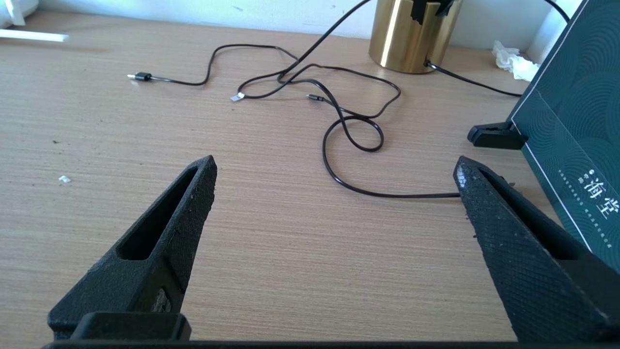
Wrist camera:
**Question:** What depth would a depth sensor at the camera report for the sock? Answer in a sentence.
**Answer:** I can't tell, because I don't see any sock.

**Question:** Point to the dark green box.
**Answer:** column 576, row 130

